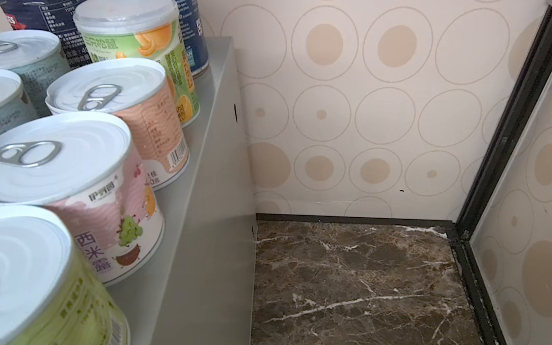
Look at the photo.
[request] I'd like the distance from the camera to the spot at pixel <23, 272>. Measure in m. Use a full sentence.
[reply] Along the camera's viewing axis, the spot at pixel <23, 272> is 0.124 m out.
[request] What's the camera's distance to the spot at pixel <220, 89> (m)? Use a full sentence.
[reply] The spot at pixel <220, 89> has a depth from the camera of 0.386 m.
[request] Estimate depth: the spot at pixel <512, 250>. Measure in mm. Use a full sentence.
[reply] From the viewpoint of this photo, the spot at pixel <512, 250> is 550 mm away.
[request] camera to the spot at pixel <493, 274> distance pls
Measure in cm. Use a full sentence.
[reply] The z-distance from the camera to the spot at pixel <493, 274> is 60.2 cm.
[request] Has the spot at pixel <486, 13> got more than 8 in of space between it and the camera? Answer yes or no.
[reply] Yes.
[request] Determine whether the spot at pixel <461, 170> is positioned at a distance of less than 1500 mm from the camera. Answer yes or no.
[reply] Yes.
